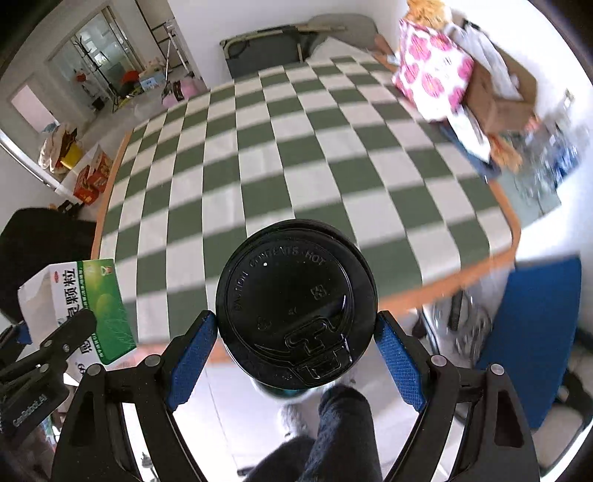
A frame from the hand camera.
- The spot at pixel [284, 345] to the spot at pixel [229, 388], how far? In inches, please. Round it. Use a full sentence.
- The real-world distance between the spot at pixel [284, 345] and the spot at pixel [229, 388] is approximately 41 inches.
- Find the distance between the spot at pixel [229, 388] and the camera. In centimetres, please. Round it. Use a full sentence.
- The camera is separated from the spot at pixel [229, 388] by 91 centimetres.
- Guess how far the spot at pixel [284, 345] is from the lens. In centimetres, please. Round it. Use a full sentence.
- Relative to the camera, the spot at pixel [284, 345] sits at a depth of 11 centimetres.
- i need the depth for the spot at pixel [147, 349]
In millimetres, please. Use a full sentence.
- The spot at pixel [147, 349] appears at a camera distance of 292 millimetres.
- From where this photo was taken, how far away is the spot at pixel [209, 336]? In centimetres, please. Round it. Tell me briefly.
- The depth of the spot at pixel [209, 336] is 10 centimetres.
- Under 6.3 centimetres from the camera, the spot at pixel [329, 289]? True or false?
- False
